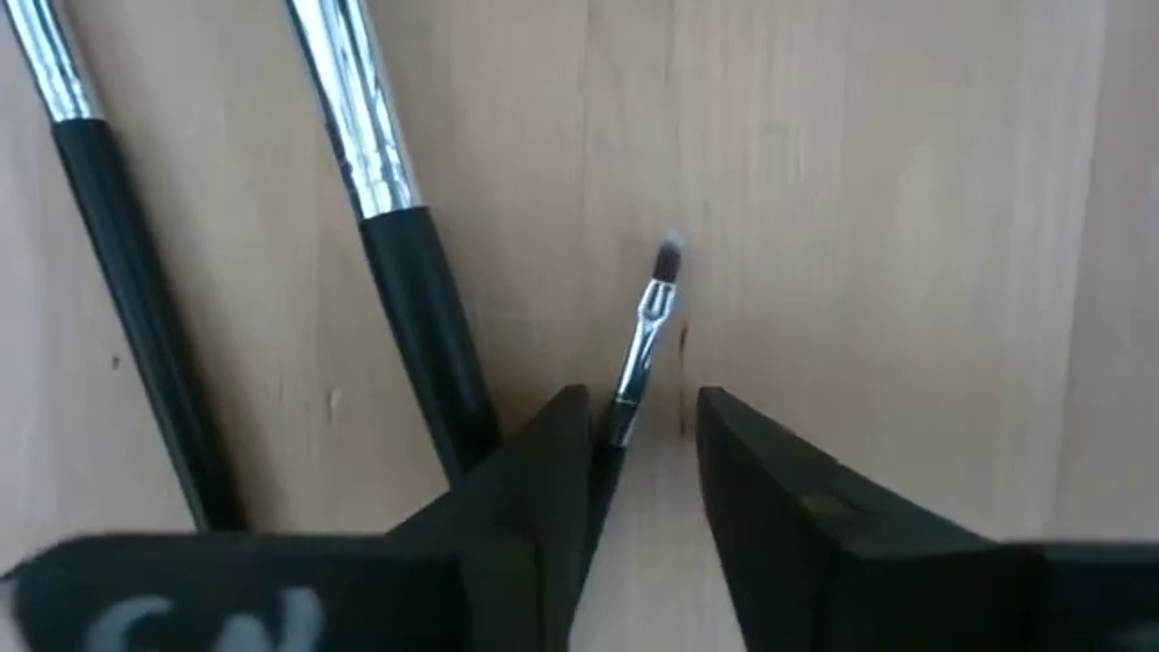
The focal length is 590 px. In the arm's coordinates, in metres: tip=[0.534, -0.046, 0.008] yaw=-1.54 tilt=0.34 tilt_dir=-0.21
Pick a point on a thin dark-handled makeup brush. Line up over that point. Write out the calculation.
Thin dark-handled makeup brush: at (82, 134)
Where the gripper would land: (635, 427)
Gap right in the picture ~ -0.087 m
Gap up in the picture ~ 0.047 m
Picture right, in the arm's axes = (cos(yaw), sin(yaw)) = (cos(-1.54), sin(-1.54)) = (0.031, -1.000)
Picture up, in the arm's axes = (-sin(yaw), cos(yaw)) = (1.000, 0.031)
Move = gap right * picture right + gap up * picture up = -0.087 * (0.031, -1.000) + 0.047 * (1.000, 0.031) = (0.044, 0.088) m
New position = tip + move = (0.534, -0.046) + (0.044, 0.088) = (0.578, 0.042) m
Length of the move = sqrt(0.044**2 + 0.088**2) = 0.098 m
Lined up before moving (within 0.02 m)? 0.098 >= 0.02, so no
